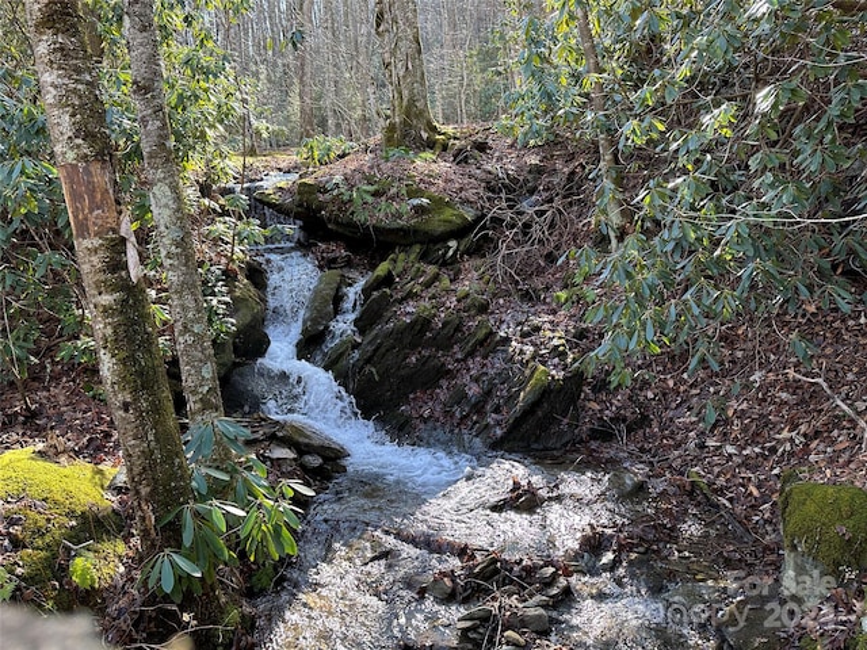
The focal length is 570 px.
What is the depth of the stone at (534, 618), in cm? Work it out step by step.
Opposite edges: (518, 620), (550, 620)
Actual span: about 23.1 cm
Apparent span = 550 - 518 = 32 px
Depth = focal length * actual span / apparent span = 570 * 23.1 / 32 = 411.5 cm
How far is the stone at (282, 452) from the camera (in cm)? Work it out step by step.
Opposite edges: (267, 452), (297, 455)
Actual span: about 35.6 cm
Apparent span = sqrt((297 - 267)^2 + (455 - 452)^2) = 30 px
Depth = focal length * actual span / apparent span = 570 * 35.6 / 30 = 676.4 cm
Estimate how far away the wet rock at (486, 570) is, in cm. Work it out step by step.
Opposite edges: (472, 578), (497, 557)
Actual span: about 26.9 cm
Apparent span = sqrt((497 - 472)^2 + (578 - 557)^2) = 33 px
Depth = focal length * actual span / apparent span = 570 * 26.9 / 33 = 464.6 cm
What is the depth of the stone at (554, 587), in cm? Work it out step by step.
Opposite edges: (546, 598), (567, 578)
Actual span: about 22.7 cm
Apparent span = sqrt((567 - 546)^2 + (598 - 578)^2) = 29 px
Depth = focal length * actual span / apparent span = 570 * 22.7 / 29 = 446.2 cm
